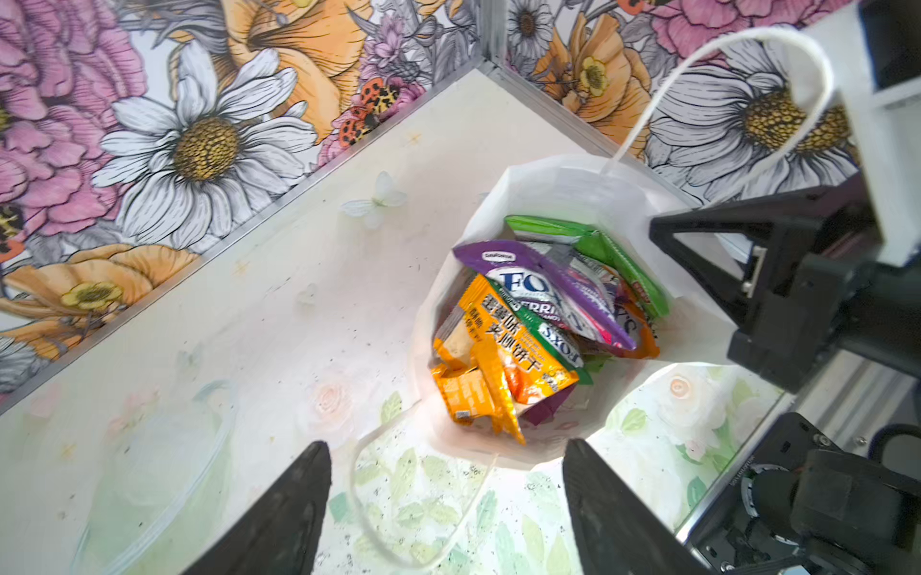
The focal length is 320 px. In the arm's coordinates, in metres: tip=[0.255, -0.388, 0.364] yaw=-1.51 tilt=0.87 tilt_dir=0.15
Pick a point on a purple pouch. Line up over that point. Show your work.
Purple pouch: pixel (567, 296)
Going straight down, the gripper lands at: (471, 437)
Gap right in the picture ≈ 0.069 m
Gap up in the picture ≈ 0.084 m
Picture right, in the arm's axes = (cos(yaw), sin(yaw)) = (cos(-1.51), sin(-1.51)) = (0.061, -0.998)
Picture up, in the arm's axes = (-sin(yaw), cos(yaw)) = (0.998, 0.061)
Move = gap right × picture right + gap up × picture up = 0.069 × (0.061, -0.998) + 0.084 × (0.998, 0.061) = (0.088, -0.064) m
New position = tip + move = (0.255, -0.388) + (0.088, -0.064) = (0.343, -0.452) m
Length of the move = √(0.088² + (-0.064)²) = 0.109 m
Lined up to begin with (within 0.02 m)? 0.109 ≥ 0.02, so no
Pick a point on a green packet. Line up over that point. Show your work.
Green packet: pixel (532, 228)
Going straight down, the gripper lands at: (471, 437)
Gap right in the picture ≈ 0.062 m
Gap up in the picture ≈ 0.169 m
Picture right, in the arm's axes = (cos(yaw), sin(yaw)) = (cos(-1.51), sin(-1.51)) = (0.061, -0.998)
Picture up, in the arm's axes = (-sin(yaw), cos(yaw)) = (0.998, 0.061)
Move = gap right × picture right + gap up × picture up = 0.062 × (0.061, -0.998) + 0.169 × (0.998, 0.061) = (0.172, -0.052) m
New position = tip + move = (0.255, -0.388) + (0.172, -0.052) = (0.427, -0.440) m
Length of the move = √(0.172² + (-0.052)²) = 0.180 m
Lined up to begin with (within 0.02 m)? 0.180 ≥ 0.02, so no
